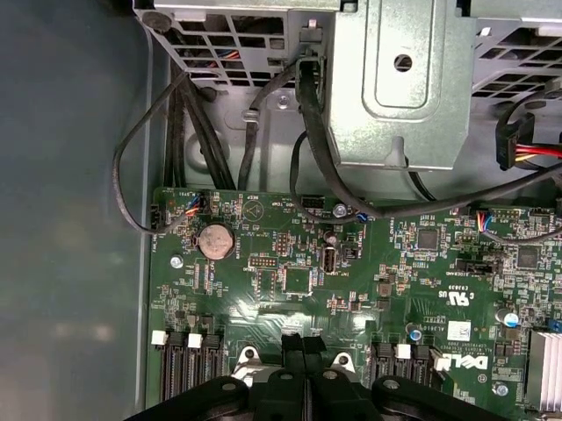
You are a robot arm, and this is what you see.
Straight-line distance, pixel column 323, row 370 to the metal drive cage at column 395, row 79, in inches? Reply in plain English.
My estimate is 4 in.
What's the extra depth of pixel column 214, row 77 beyond the metal drive cage at column 395, row 79, in inches? Reply in plain English.
Close to 3 in.
Between pixel column 421, row 271 and pixel column 210, row 20, what's the distance, in inches? Reply in plain English.
Around 7 in, point to point.
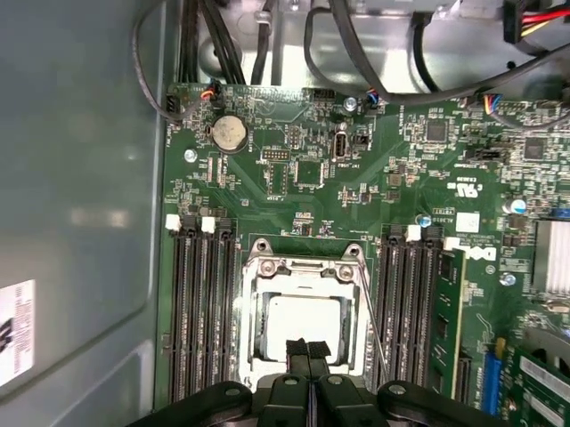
Straight-line distance, the grey case wall at column 81, row 178 to the coin battery at column 227, row 132, in inches? Reply in plain English.
My estimate is 4 in.
What's the extra depth of the coin battery at column 227, row 132 beyond the grey case wall at column 81, row 178, in inches? Reply in plain English.
Close to 3 in.
Between the cpu cover at column 302, row 268 and pixel column 347, row 405, what's the distance, in inches? Reply in plain English.
Around 5 in, point to point.
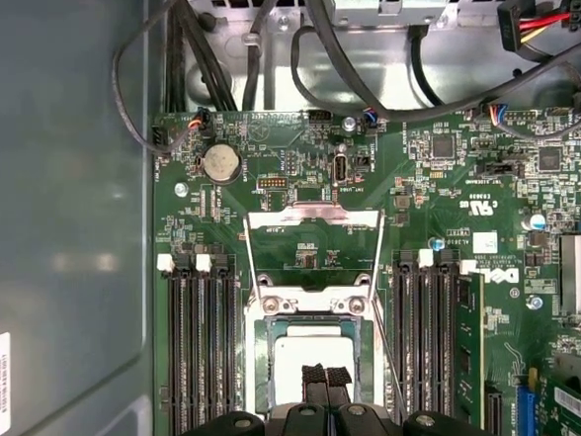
Straight-line distance, pixel column 225, row 202 to the cpu cover at column 312, row 216, in inches? Reply in plain English.
My estimate is 2 in.
What's the extra depth of pixel column 167, row 290 beyond pixel column 79, row 231, in inches? Reply in plain English.
Close to 2 in.
Between the green board at column 282, row 177 and pixel column 79, row 231, what's the distance, in inches? Reply in plain English.
Around 4 in, point to point.
